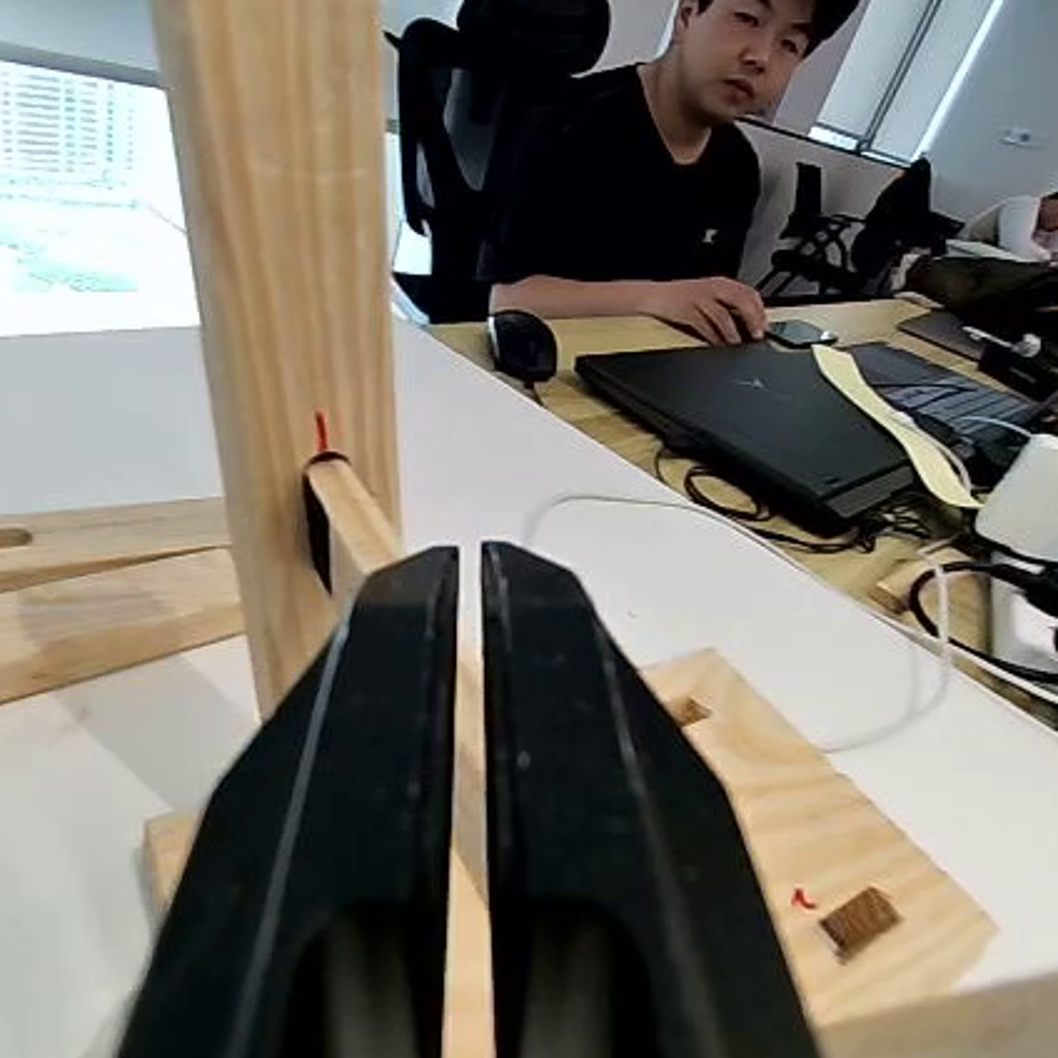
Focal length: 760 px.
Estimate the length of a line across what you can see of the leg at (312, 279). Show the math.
True size ≈ 3.9 cm
Opposite edges: (199, 294), (387, 270)
Size in pixels = √((387 - 199)² + (294 - 270)²) = 190 px
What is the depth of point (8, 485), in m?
0.35
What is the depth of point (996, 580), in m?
0.51
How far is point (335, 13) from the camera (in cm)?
13.5
